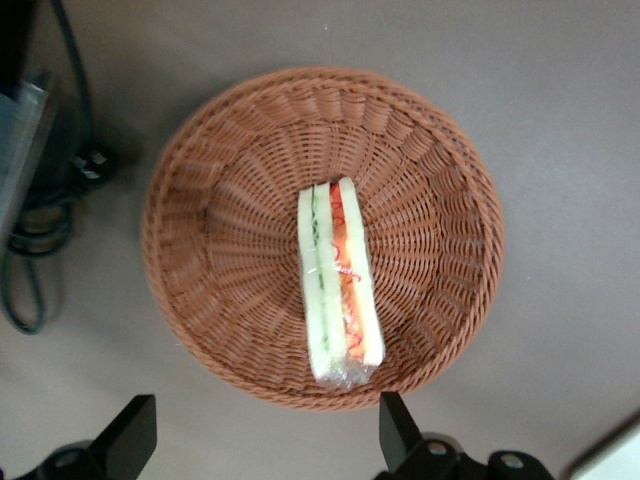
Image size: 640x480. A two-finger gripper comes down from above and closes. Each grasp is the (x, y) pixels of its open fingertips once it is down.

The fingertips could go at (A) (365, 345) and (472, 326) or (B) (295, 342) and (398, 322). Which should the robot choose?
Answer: B

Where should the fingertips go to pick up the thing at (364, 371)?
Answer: [[295, 334], [390, 306]]

